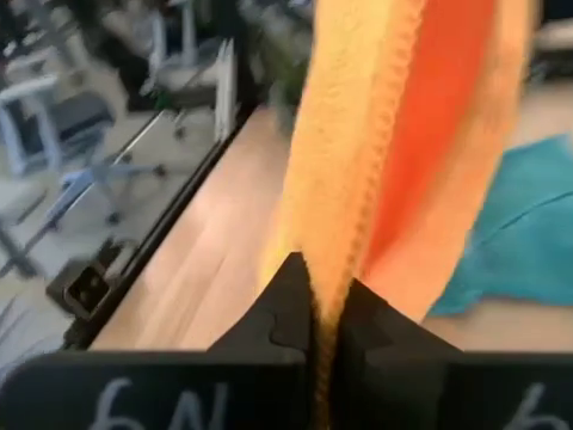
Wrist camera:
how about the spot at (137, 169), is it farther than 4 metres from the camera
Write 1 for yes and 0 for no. 0
